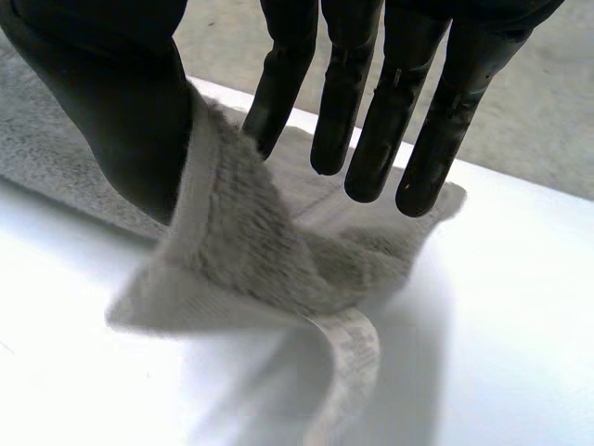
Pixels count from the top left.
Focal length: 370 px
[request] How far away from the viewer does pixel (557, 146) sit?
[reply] 48.6 centimetres or so.
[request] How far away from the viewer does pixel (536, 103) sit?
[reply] 48.0 centimetres or so.
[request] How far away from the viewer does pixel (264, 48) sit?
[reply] 63.5 centimetres or so.
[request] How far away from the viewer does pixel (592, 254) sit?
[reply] 35.8 centimetres or so.
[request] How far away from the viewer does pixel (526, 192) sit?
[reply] 46.6 centimetres or so.
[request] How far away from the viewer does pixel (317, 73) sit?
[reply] 60.6 centimetres or so.
